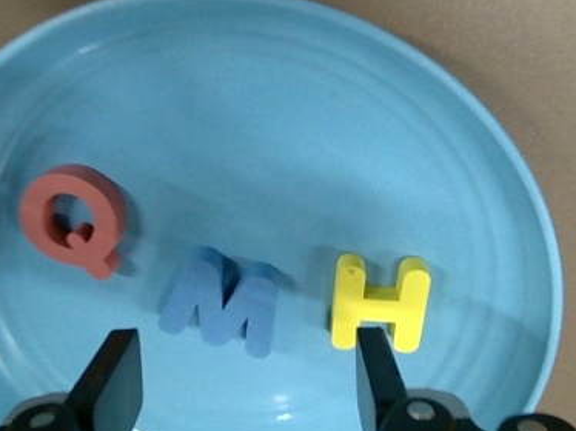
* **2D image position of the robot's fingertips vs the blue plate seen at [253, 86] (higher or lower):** Lower
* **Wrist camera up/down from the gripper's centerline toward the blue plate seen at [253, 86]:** Up
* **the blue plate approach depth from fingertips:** 1.8 centimeters
